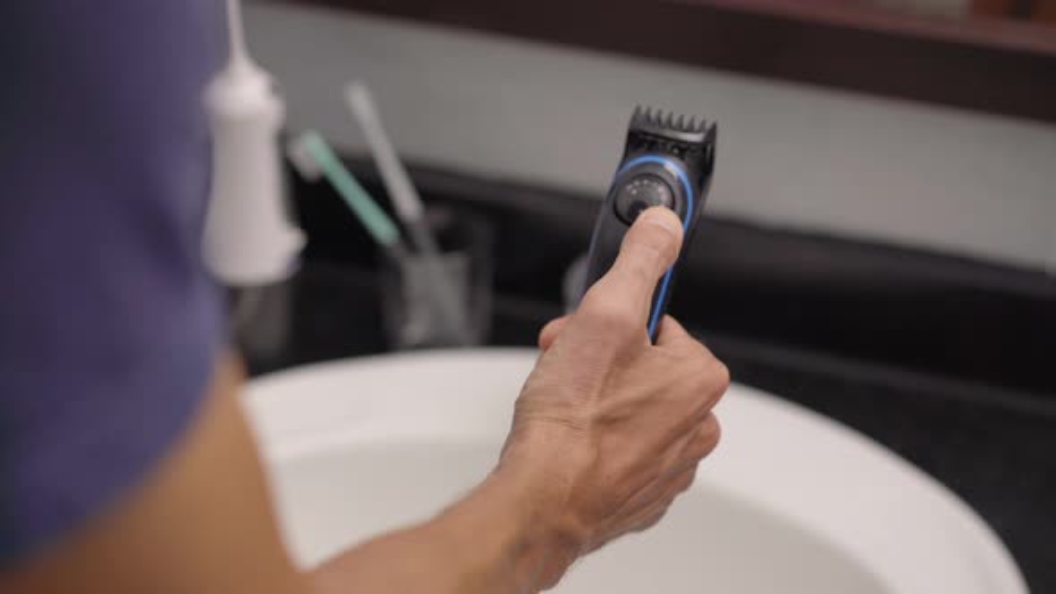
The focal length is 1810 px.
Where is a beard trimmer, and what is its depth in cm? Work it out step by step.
Location: (655, 183)
Edges: (650, 339), (679, 117)
Size in the image = sqrt((679 - 650)^2 + (339 - 117)^2) = 224 px
Actual size: about 9.6 cm
Distance from the camera = focal length * actual size / size in the image = 1810 * 9.6 / 224 = 77.6 cm
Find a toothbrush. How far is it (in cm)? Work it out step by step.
Location: (407, 206)
Edges: (353, 81), (468, 342)
Size in the image = sqrt((468 - 353)^2 + (342 - 81)^2) = 285 px
Actual size: about 19.1 cm
Distance from the camera = focal length * actual size / size in the image = 1810 * 19.1 / 285 = 121.3 cm
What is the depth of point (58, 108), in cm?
52.5
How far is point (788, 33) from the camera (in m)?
1.077
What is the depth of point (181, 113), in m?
0.540
